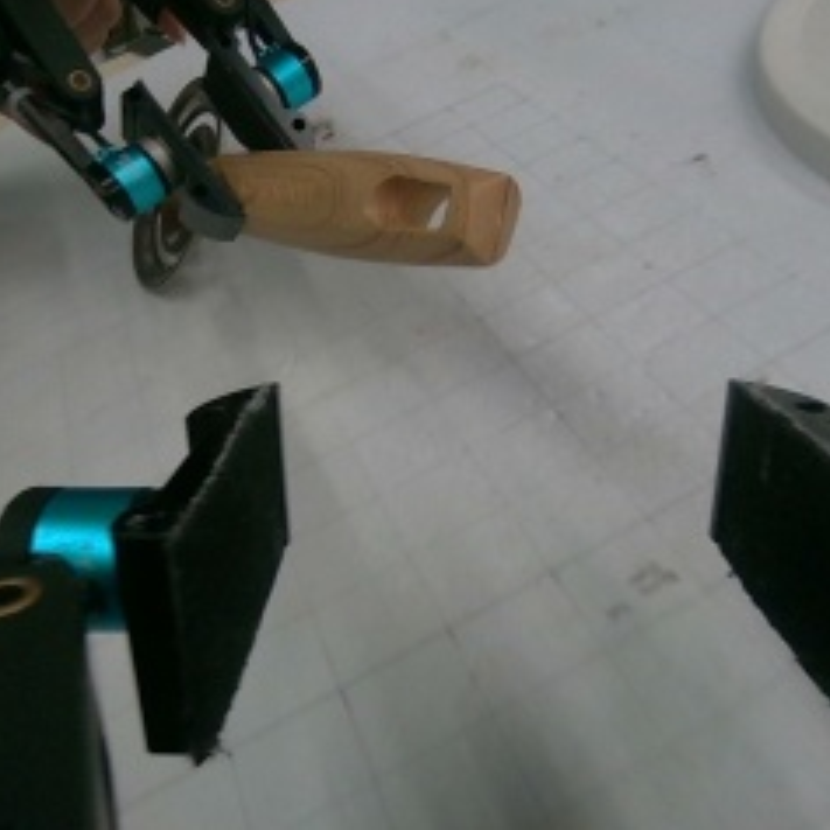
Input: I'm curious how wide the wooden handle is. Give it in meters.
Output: 0.021
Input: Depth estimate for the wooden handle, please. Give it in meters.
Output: 0.158
